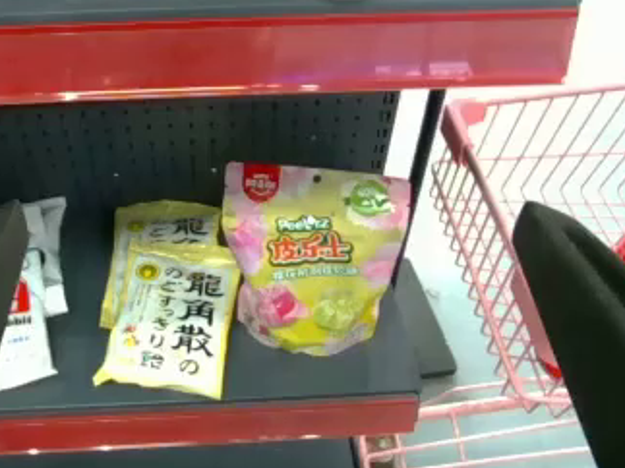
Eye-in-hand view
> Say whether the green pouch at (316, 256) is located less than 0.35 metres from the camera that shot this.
no
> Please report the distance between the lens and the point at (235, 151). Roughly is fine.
about 0.77 metres
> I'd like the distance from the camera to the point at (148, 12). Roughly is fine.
about 0.33 metres
